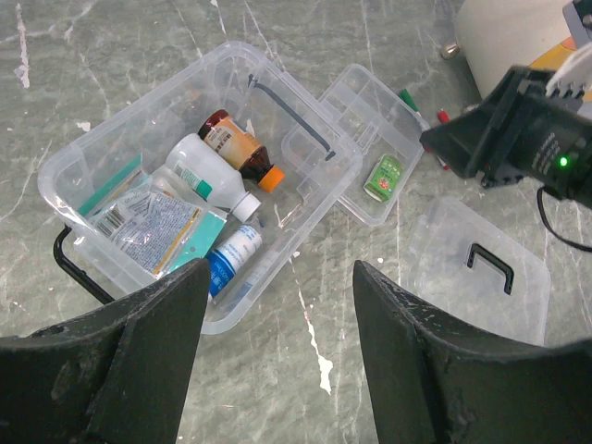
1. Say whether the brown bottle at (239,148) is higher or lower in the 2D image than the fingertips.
The brown bottle at (239,148) is higher in the 2D image.
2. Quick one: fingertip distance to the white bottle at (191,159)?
Estimated at 0.248 m.
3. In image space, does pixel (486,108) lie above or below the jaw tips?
In the frame, pixel (486,108) is above the jaw tips.
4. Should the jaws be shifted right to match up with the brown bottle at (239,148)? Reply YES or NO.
NO
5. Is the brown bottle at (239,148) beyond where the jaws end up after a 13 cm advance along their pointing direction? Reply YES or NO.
YES
